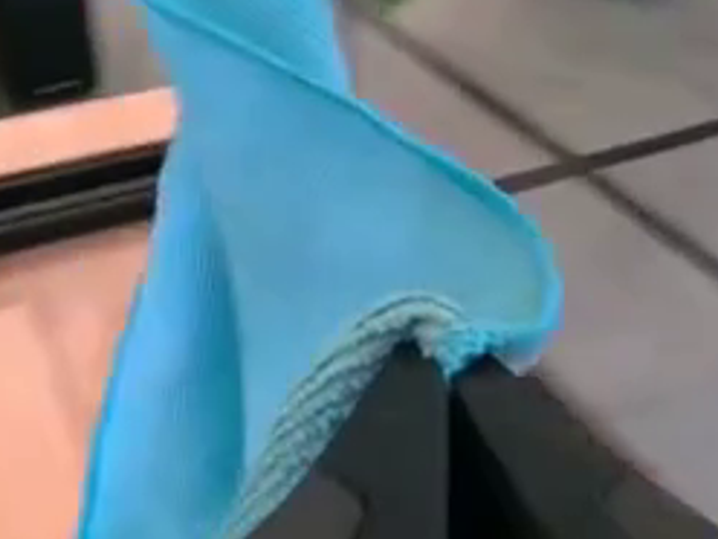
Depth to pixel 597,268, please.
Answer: 223.2 centimeters
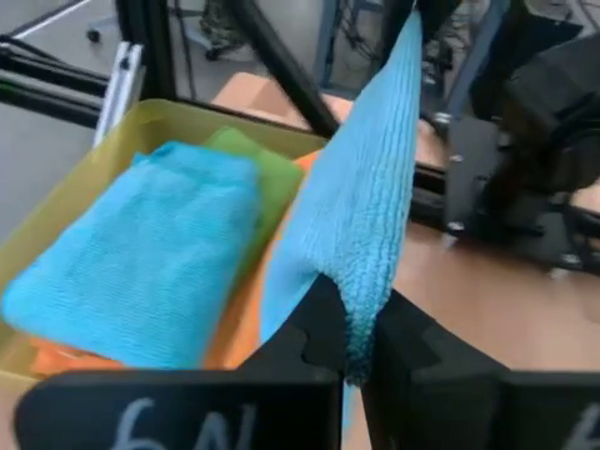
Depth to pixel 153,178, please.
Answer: 27.6 centimeters
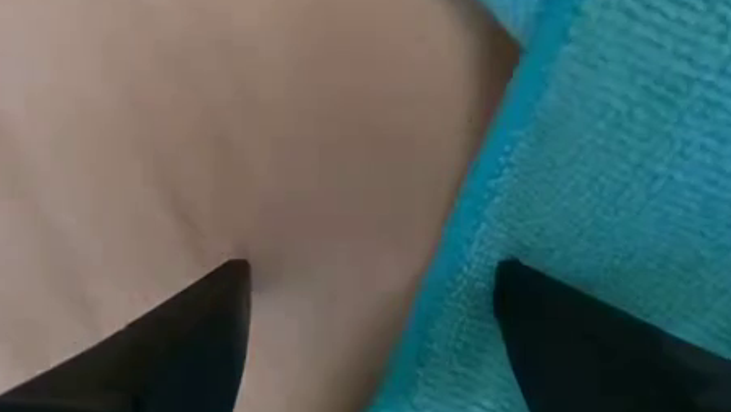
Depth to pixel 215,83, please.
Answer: 9.8 centimeters
